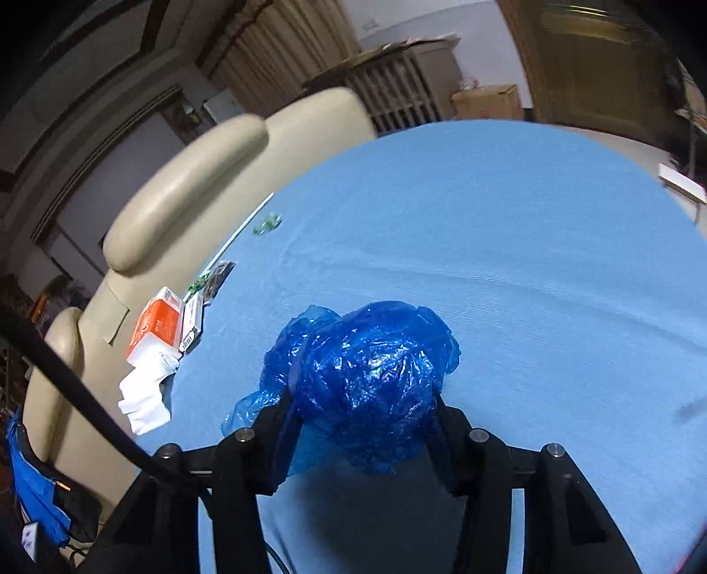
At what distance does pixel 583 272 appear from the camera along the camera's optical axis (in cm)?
15.3

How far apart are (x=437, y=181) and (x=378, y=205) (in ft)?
0.273

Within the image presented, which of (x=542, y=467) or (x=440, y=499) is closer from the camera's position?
(x=542, y=467)

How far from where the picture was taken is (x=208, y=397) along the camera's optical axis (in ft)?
0.850

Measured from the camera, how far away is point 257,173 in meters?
0.585

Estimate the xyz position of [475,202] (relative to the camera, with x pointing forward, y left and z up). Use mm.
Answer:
(252, -124, 114)

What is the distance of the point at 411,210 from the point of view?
0.950 feet

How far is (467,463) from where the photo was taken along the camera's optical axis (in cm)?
6.4

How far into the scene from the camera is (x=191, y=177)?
469 millimetres

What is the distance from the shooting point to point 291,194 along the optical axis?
0.518 meters

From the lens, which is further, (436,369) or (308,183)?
(308,183)

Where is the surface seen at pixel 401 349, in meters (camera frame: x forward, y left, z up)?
(0.091, -0.015, -0.013)

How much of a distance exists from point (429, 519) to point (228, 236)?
62.4 cm

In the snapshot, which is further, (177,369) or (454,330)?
(177,369)

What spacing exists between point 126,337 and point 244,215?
1.393ft

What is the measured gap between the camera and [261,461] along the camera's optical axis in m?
0.068

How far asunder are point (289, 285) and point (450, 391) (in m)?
0.219
